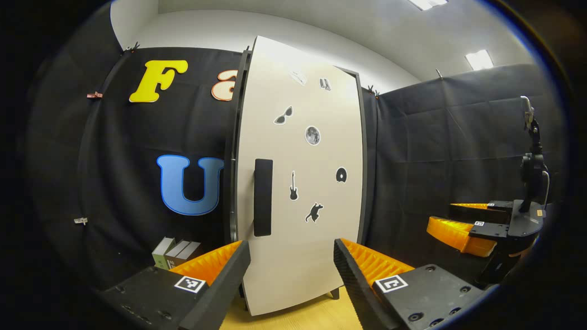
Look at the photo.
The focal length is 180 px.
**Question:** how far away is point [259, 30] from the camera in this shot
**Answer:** about 98.9 cm

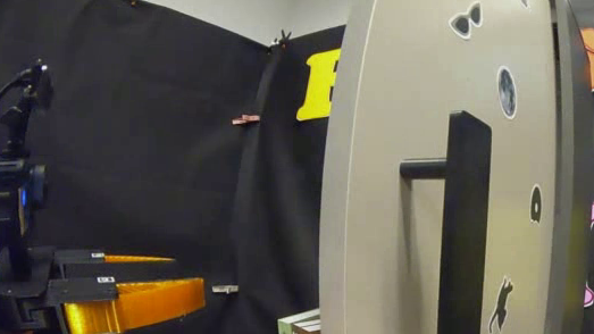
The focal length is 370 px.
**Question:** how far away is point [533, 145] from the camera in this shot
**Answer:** about 28.2 cm

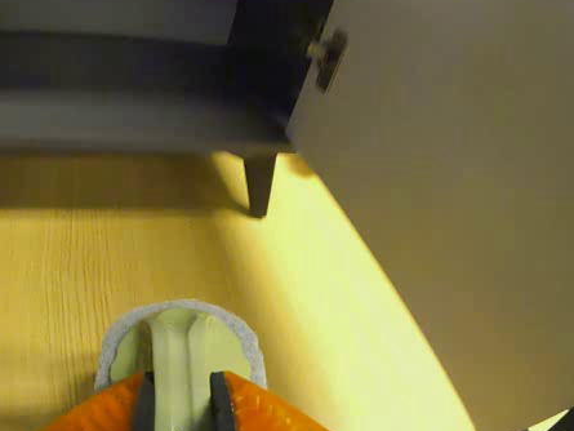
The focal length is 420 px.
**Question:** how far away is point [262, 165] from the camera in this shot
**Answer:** about 45.3 cm

